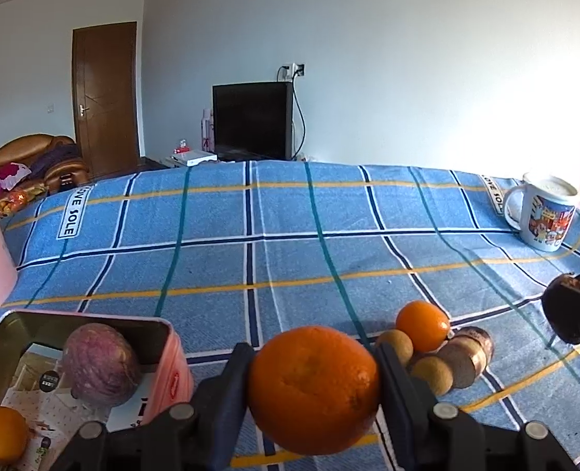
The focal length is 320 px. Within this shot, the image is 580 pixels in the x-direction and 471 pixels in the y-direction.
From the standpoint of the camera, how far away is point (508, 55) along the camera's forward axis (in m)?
0.831

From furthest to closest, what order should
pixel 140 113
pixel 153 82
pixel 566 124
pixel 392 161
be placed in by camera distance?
1. pixel 140 113
2. pixel 153 82
3. pixel 392 161
4. pixel 566 124

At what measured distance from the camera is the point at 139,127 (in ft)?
12.746

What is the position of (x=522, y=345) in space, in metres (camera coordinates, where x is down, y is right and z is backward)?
(0.085, 0.187, -0.194)

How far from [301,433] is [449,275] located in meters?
0.264

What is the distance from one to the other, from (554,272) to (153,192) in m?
0.522

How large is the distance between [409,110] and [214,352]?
4.358 ft

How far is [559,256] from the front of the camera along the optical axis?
0.339 metres

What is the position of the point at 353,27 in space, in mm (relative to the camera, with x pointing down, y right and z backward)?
(-1019, 280, -1280)

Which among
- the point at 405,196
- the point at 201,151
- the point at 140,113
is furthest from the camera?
the point at 140,113

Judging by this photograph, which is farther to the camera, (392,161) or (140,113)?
(140,113)

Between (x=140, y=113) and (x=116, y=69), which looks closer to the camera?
(x=116, y=69)

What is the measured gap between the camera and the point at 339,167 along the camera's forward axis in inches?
16.72

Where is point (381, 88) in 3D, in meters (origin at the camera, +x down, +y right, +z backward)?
(-0.677, 0.400, -1.293)

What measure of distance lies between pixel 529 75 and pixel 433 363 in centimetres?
120.3

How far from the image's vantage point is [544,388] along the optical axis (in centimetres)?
15.3

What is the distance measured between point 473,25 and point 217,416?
139.4 cm

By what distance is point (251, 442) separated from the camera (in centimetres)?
14.2

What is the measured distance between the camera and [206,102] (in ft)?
7.989

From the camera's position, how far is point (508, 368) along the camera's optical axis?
178mm

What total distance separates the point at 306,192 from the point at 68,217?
0.314m

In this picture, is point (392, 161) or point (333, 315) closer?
point (333, 315)

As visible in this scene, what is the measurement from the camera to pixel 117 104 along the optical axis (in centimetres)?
353.9
